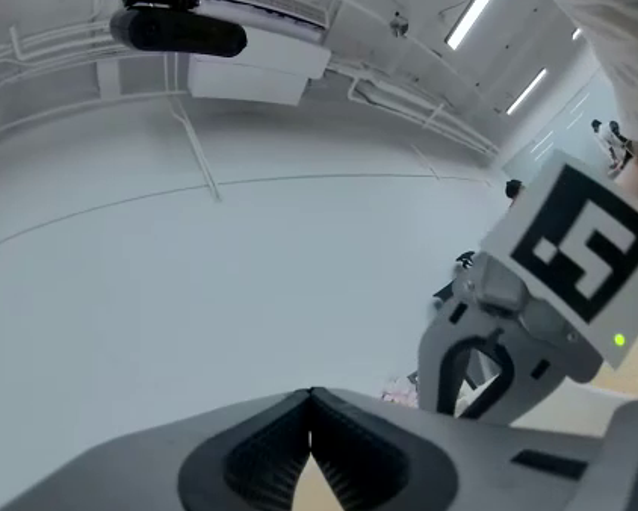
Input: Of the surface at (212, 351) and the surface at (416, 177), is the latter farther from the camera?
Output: yes
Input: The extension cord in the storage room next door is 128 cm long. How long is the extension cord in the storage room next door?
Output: The extension cord is 128 cm long.
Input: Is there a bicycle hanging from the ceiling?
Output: No, there isn't.
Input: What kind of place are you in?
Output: An indoor room with pale walls
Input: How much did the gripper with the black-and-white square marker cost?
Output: I can't tell its price from the photo.
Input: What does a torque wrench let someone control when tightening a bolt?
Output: It lets them control how much turning force is applied to the bolt.
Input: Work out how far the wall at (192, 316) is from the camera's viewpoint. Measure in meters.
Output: approximately 0.757 metres
